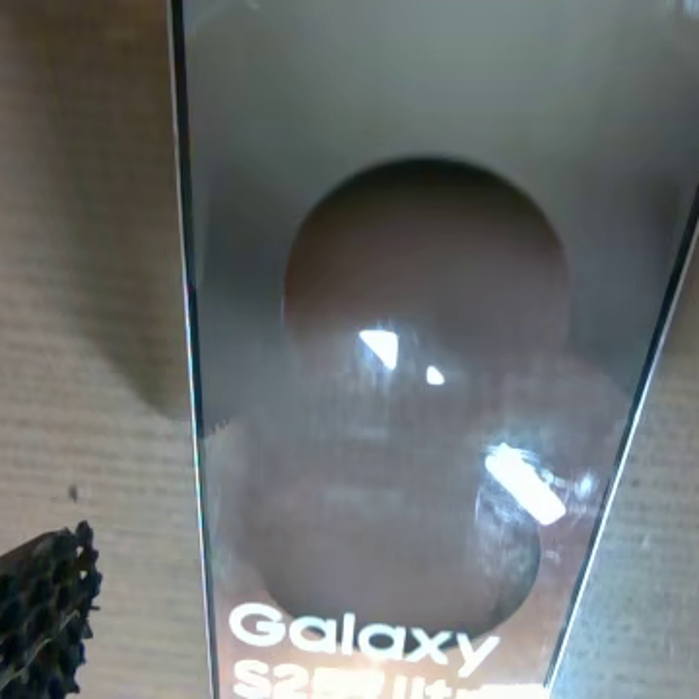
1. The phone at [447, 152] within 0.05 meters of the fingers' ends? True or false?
false
